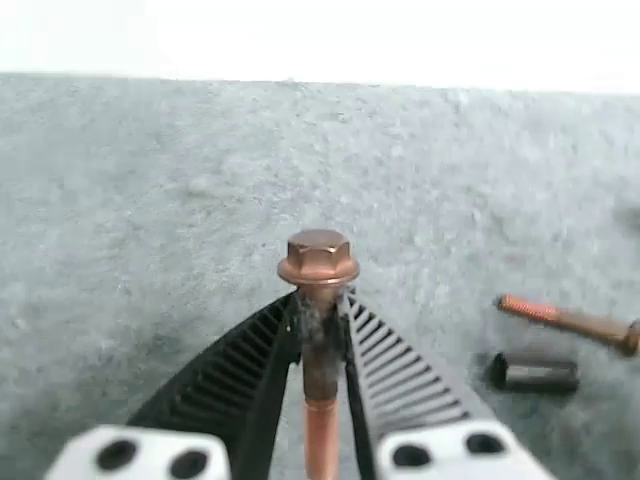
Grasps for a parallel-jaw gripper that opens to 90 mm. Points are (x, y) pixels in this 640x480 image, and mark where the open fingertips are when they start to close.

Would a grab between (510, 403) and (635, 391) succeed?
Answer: No

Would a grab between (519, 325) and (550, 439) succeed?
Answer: Yes

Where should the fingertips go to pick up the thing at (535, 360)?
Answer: [[521, 342], [545, 414]]

